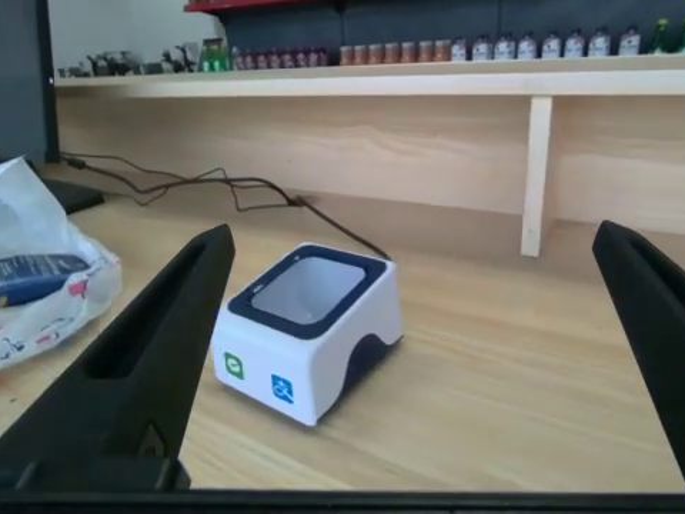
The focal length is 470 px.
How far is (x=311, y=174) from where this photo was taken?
2.292 ft

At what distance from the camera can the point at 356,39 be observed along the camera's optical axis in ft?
7.490

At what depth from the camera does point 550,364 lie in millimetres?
324

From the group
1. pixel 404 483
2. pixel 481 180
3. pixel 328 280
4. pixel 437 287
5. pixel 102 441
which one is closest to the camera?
pixel 102 441

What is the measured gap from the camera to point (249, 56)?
2.363 metres

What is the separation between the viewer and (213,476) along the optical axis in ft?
0.925

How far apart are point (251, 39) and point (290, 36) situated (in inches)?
9.70

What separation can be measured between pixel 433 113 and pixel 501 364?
33.1cm

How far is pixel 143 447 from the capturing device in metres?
0.077

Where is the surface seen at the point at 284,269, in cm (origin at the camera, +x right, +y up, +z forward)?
(-4.2, -1.0, 36.1)

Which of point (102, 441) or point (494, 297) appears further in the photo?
point (494, 297)

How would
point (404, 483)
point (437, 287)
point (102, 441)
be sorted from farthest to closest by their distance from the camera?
point (437, 287)
point (404, 483)
point (102, 441)

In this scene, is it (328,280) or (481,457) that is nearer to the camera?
(481,457)

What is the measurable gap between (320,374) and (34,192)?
44.1 centimetres

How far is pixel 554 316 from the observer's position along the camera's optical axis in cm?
37.2

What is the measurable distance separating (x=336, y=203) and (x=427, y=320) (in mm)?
300

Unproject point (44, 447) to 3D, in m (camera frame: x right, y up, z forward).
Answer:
(-0.040, -0.026, 0.067)

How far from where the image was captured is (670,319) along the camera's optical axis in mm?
83

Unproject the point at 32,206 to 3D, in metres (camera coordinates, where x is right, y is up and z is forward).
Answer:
(-0.341, 0.056, 0.551)

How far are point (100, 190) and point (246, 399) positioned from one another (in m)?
0.647

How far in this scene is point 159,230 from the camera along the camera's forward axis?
64.1 centimetres

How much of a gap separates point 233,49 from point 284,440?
2478 mm
